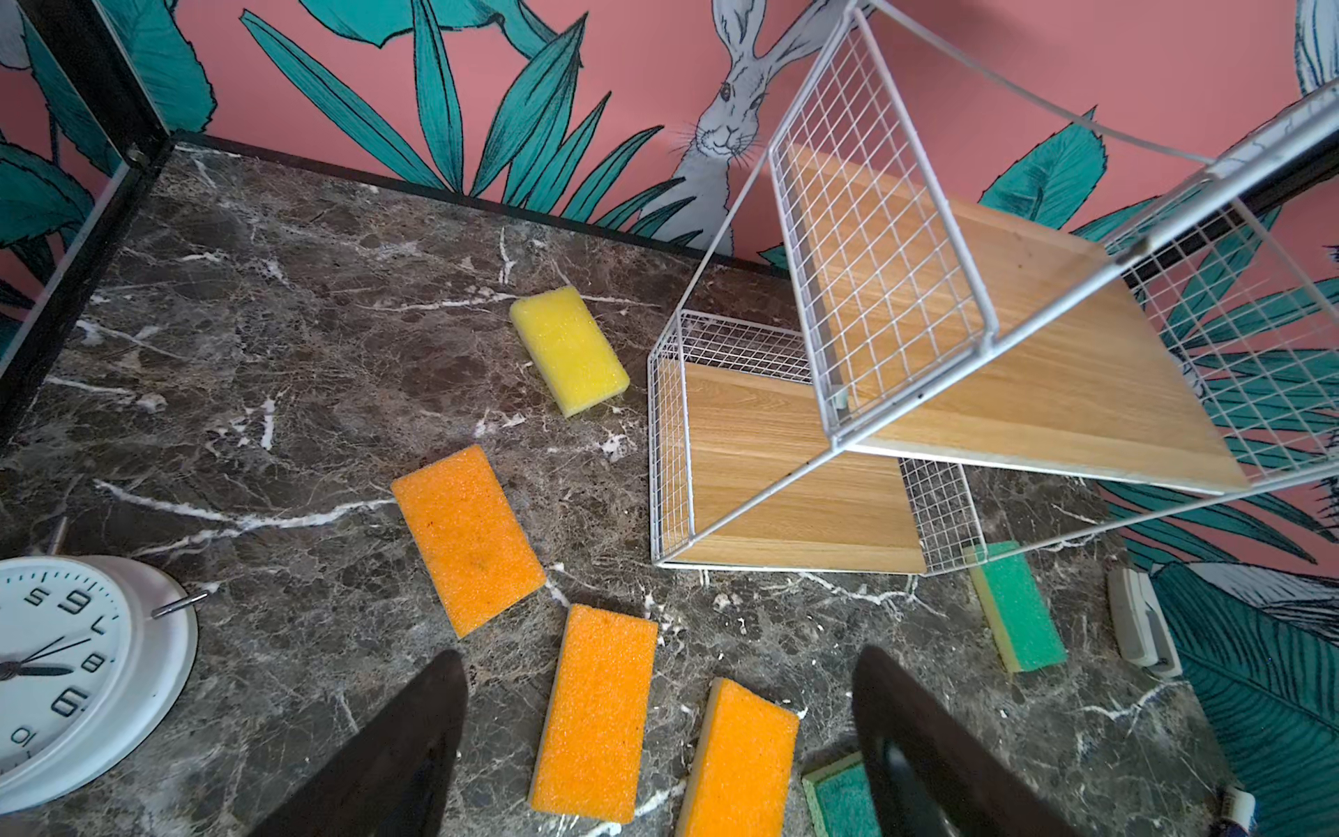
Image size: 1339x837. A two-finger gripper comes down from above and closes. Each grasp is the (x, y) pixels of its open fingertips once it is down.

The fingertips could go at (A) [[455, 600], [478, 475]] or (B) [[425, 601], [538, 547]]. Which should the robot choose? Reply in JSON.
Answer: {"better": "B", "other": "too_narrow"}

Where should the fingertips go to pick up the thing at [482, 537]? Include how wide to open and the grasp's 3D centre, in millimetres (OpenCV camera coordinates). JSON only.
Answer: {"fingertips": [[408, 571], [522, 508]], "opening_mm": 88, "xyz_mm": [-144, 95, 360]}

